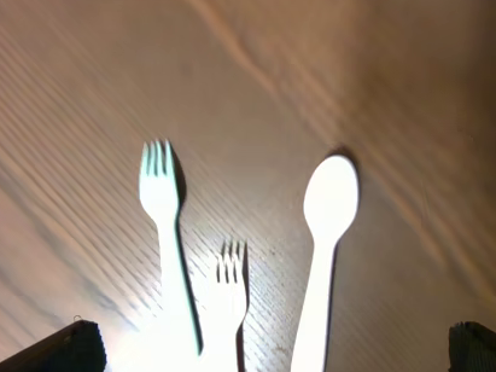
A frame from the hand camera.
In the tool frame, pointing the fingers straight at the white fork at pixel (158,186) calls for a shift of 2.9 inches left and 1.3 inches down.
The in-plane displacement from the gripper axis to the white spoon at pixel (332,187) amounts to 1.6 inches right and 1.2 inches down.
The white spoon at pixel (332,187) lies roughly 6.7 inches from the fingertips.
